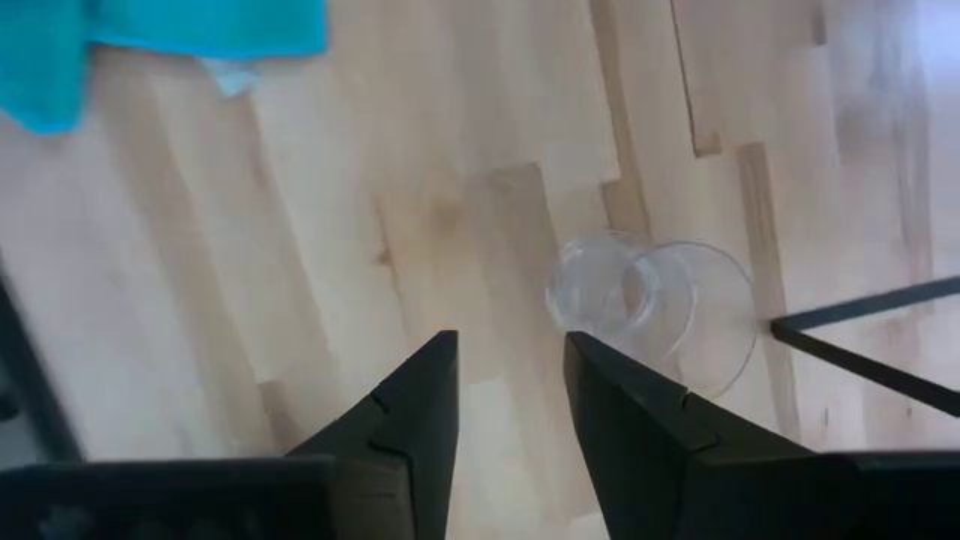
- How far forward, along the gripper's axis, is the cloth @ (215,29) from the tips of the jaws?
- About 154 mm
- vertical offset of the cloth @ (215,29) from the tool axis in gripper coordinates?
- Up 80 mm
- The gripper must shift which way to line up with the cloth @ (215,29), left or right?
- Left
